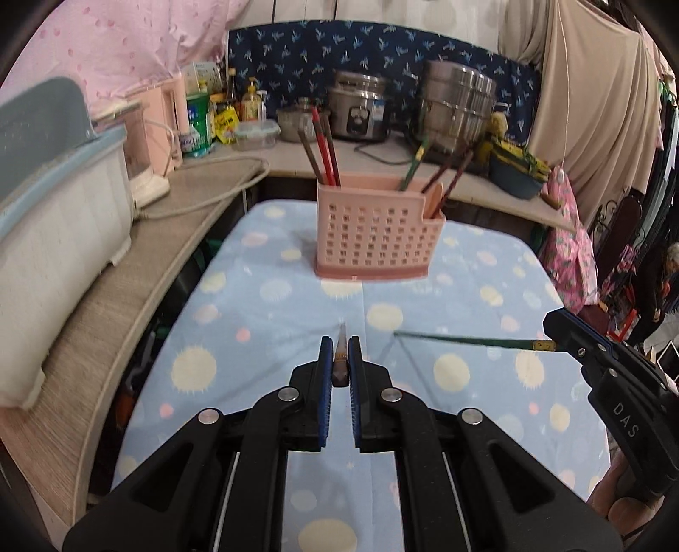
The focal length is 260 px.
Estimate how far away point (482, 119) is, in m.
0.661
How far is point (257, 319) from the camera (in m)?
0.332
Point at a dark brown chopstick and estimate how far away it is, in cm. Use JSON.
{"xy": [326, 125], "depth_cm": 31.5}
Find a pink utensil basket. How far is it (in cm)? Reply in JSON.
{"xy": [373, 230], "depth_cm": 34.9}
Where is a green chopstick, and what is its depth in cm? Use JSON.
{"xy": [541, 345], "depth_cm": 13.4}
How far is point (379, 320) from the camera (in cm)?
34.8
